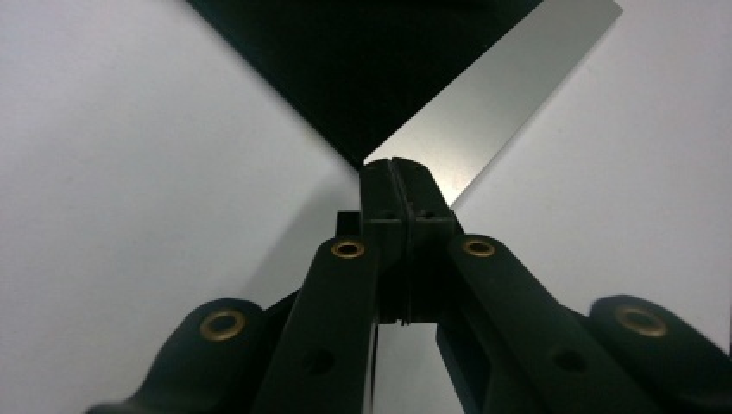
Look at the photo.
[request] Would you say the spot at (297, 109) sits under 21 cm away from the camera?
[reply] Yes
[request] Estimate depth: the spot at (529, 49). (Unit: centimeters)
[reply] Approx. 15.6 cm
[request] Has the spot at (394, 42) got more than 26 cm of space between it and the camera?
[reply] No
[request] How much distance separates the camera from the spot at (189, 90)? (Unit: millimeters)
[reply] Approx. 109 mm
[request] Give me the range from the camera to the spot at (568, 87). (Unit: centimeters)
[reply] Approx. 15.6 cm
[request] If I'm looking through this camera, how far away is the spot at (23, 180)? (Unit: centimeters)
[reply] Approx. 9.0 cm
